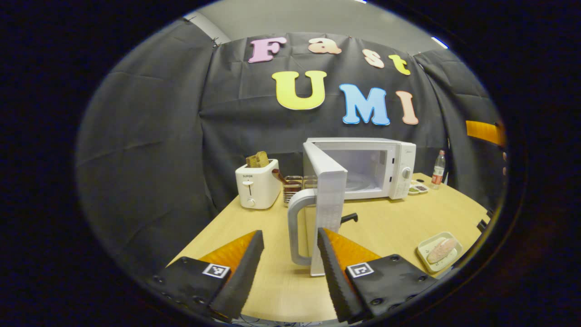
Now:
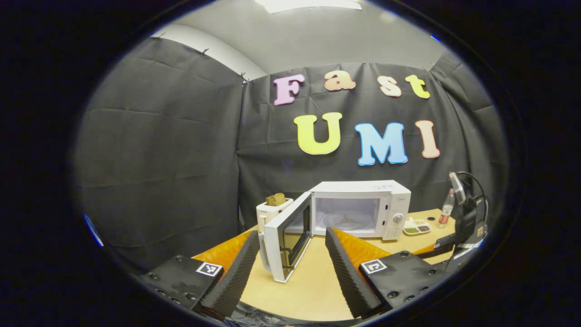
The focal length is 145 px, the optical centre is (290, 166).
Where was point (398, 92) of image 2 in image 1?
[381, 65]
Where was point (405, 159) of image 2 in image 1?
[387, 121]
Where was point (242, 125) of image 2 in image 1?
[208, 83]
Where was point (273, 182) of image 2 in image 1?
[246, 143]
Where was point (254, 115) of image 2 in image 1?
[224, 73]
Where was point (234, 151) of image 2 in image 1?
[197, 111]
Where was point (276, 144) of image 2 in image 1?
[249, 99]
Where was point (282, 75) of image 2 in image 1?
[261, 38]
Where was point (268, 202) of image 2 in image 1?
[249, 163]
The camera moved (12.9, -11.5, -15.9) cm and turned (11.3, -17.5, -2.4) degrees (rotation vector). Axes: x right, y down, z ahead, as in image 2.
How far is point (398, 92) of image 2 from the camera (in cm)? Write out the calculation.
Match in image 1: (381, 65)
Lens distortion: too large to triangulate
Depth by eye ≈ 75.4 cm
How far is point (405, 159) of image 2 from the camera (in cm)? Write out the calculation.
Match in image 1: (387, 121)
Lens distortion: too large to triangulate
Depth by eye ≈ 76.0 cm
